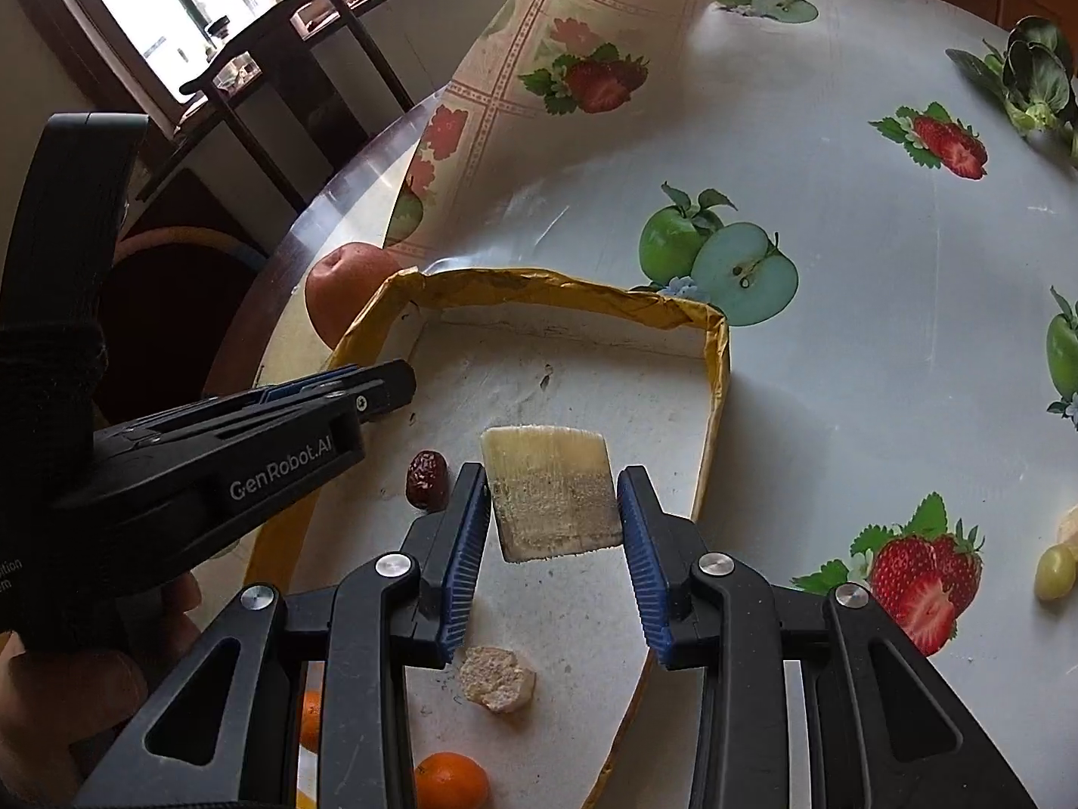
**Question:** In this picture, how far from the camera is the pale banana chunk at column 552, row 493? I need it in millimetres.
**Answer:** 111 millimetres

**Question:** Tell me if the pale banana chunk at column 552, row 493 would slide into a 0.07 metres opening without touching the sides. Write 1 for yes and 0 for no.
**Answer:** 1

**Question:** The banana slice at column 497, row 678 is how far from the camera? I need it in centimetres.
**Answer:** 15.7 centimetres

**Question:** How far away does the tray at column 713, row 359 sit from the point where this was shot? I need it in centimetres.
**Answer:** 18.6 centimetres

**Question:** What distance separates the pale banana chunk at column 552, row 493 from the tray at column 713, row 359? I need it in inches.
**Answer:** 4.1 inches

